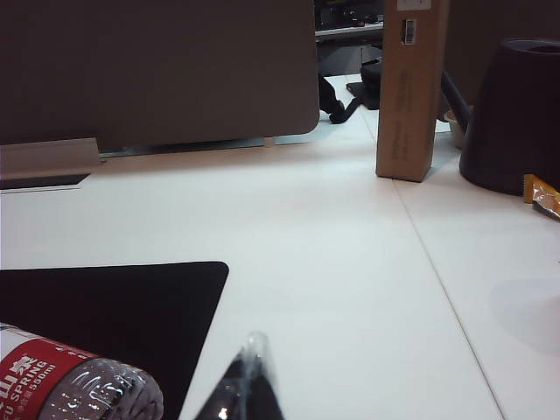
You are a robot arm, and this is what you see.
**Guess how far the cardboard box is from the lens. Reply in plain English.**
The cardboard box appears at a camera distance of 51.9cm.

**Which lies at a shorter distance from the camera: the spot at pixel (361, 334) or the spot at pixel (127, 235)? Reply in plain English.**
Of the spot at pixel (361, 334) and the spot at pixel (127, 235), nearest the camera position is the spot at pixel (361, 334).

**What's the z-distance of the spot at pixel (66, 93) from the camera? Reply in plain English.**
The distance between the lens and the spot at pixel (66, 93) is 73.4cm.

